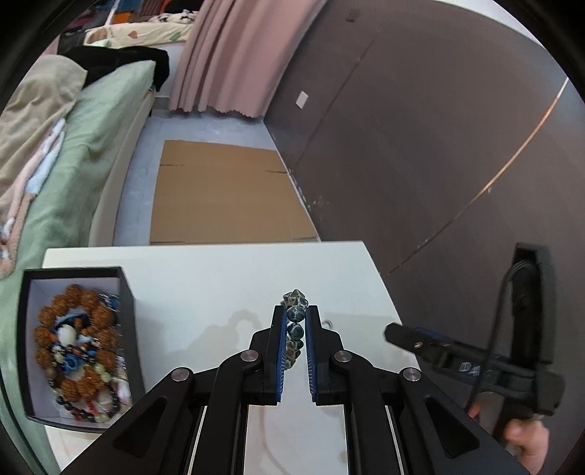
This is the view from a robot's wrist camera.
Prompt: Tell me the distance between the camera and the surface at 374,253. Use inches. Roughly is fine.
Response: 29 in

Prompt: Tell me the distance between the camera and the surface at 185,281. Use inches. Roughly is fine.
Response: 8 in

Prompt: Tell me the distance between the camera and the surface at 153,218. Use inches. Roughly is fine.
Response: 28 in

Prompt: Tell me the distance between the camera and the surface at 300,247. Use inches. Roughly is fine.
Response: 11 in

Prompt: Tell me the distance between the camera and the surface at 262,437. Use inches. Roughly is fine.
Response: 6 in

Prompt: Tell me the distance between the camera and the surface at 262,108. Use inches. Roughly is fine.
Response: 53 in

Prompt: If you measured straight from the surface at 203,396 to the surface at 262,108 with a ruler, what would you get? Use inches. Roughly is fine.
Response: 66 in

